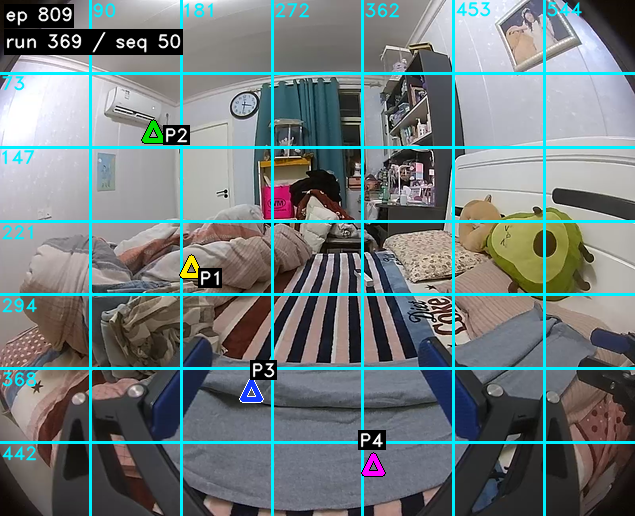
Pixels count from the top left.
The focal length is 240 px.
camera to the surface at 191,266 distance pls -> The surface at 191,266 is at a depth of 705 mm.
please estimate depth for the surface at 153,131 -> From the viewpoint of this photo, the surface at 153,131 is 2357 mm away.
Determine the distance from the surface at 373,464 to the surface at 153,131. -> Between the surface at 373,464 and the surface at 153,131, the distance is 3738 mm.
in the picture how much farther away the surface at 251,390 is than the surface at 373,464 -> From the viewpoint, the surface at 251,390 is farther than the surface at 373,464 by approximately 110 mm.
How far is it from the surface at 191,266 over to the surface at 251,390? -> The surface at 191,266 and the surface at 251,390 sit about 497 mm from each other.
